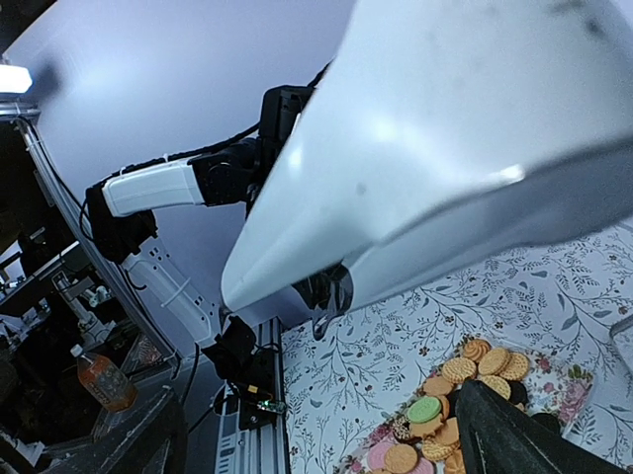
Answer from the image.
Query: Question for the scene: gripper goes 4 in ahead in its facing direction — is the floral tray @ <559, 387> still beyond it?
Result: Yes
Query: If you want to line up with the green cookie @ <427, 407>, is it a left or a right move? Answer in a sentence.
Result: The green cookie @ <427, 407> lies to the gripper's right.
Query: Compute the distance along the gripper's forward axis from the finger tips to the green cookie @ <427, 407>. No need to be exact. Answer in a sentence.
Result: In the pointing direction, the distance still to close between the jaws and the green cookie @ <427, 407> is 18 cm.
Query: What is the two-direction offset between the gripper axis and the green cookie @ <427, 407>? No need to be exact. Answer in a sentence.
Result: The in-plane displacement from the gripper axis to the green cookie @ <427, 407> amounts to 14 cm to the right and 26 cm down.
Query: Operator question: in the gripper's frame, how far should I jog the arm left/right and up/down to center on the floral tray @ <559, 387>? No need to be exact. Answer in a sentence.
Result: Aligning the claw with the floral tray @ <559, 387> in gripper coordinates takes 30 cm to the right and 22 cm down.
